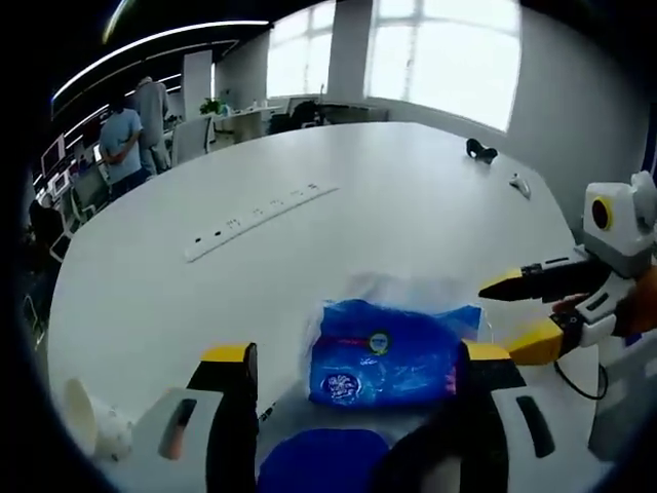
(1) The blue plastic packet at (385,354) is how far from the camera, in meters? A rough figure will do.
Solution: Around 0.13 meters.
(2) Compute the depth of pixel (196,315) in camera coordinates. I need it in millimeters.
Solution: Around 180 millimeters.
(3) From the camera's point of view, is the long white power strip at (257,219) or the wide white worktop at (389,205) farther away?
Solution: The wide white worktop.
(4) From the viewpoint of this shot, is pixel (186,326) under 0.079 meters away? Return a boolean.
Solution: False
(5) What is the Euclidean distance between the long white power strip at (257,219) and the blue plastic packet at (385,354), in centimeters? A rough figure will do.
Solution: Around 27 centimeters.
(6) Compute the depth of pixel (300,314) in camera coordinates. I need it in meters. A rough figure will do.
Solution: Around 0.20 meters.
